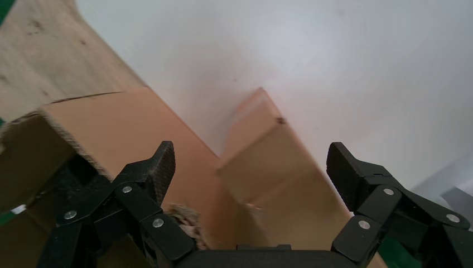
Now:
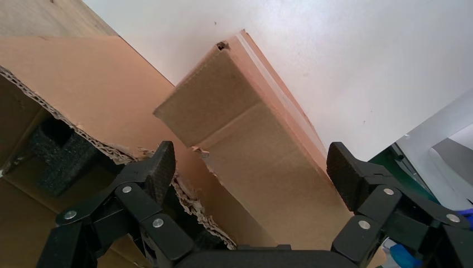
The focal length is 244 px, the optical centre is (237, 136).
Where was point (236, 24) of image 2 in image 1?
[254, 82]
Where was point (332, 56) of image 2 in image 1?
[340, 113]
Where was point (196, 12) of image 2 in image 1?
[219, 70]
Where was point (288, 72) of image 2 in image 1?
[299, 125]
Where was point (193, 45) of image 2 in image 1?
[214, 98]
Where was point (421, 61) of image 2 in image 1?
[424, 121]
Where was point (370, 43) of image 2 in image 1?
[375, 103]
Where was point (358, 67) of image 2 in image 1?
[365, 123]
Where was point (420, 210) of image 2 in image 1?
on the gripper
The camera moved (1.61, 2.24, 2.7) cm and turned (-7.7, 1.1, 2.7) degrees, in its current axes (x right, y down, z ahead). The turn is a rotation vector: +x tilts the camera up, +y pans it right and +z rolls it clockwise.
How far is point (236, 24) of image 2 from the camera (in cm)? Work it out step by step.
In image 1: (254, 82)
Lens distortion: small
With the camera's turn undone = (254, 82) rotated by (7.7, -1.1, -2.7) degrees = (246, 46)
Shift in y = 46 - 24 = 22 px
Pixels from centre = 46 - 136 = -90 px
Depth = (focal length · move down - pixels from centre · move ahead) / shift = (244 · 2.24 - (-90) · 2.7) / 22 = (546.56 - (-243)) / 22 = 789.56 / 22 = 35.9 cm
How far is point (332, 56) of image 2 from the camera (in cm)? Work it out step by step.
In image 1: (340, 113)
Lens distortion: small
With the camera's turn undone = (340, 113) rotated by (7.7, -1.1, -2.7) degrees = (335, 75)
Shift in y = 75 - 56 = 19 px
Pixels from centre = 75 - 136 = -61 px
Depth = (focal length · move down - pixels from centre · move ahead) / shift = (244 · 2.24 - (-61) · 2.7) / 19 = (546.56 - (-164.7)) / 19 = 711.26 / 19 = 37.4 cm
